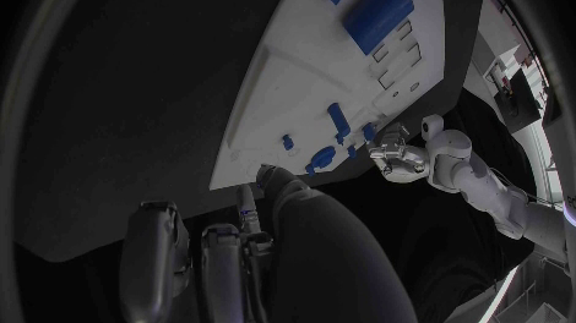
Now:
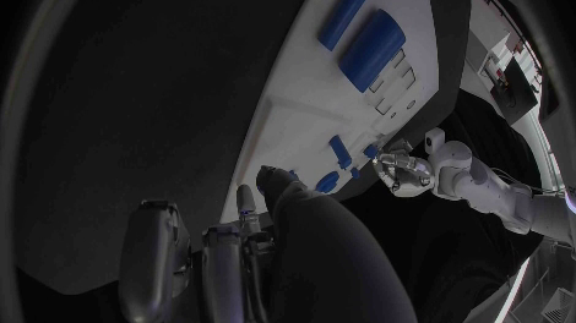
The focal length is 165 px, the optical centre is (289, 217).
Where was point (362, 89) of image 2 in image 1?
[366, 52]
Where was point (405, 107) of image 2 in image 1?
[408, 87]
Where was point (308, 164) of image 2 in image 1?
[304, 132]
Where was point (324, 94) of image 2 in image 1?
[325, 55]
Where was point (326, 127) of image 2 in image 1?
[325, 92]
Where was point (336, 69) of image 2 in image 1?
[340, 28]
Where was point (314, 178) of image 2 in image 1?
[310, 149]
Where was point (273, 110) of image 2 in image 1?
[270, 60]
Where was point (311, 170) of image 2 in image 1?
[307, 139]
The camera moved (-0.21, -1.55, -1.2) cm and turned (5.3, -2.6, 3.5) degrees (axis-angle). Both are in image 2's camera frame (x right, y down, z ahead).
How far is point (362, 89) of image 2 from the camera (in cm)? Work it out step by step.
In image 1: (366, 52)
Lens distortion: too large to triangulate
Estimated depth ~ 12.6 cm
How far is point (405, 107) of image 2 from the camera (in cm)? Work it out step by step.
In image 1: (408, 87)
Lens distortion: too large to triangulate
Estimated depth ~ 24.1 cm
